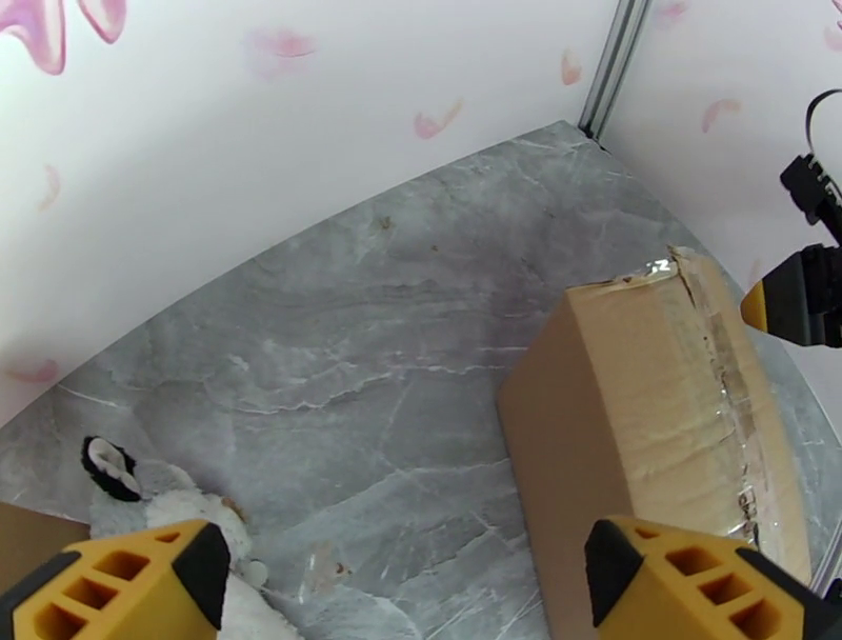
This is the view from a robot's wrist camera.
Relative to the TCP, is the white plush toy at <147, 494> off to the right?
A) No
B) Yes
A) No
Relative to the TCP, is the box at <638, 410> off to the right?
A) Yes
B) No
A) Yes
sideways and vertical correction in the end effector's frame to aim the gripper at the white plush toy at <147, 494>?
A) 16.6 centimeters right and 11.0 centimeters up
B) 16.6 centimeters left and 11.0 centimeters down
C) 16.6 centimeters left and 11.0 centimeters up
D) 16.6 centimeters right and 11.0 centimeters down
B) 16.6 centimeters left and 11.0 centimeters down
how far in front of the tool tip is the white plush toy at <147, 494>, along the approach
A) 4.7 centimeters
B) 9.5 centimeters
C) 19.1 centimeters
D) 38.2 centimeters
B) 9.5 centimeters
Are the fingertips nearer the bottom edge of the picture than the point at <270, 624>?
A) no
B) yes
A) no
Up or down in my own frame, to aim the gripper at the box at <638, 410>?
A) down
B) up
A) down
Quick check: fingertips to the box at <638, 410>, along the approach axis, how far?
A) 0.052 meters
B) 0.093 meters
B) 0.093 meters
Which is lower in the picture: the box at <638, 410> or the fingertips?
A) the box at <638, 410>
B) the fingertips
B) the fingertips
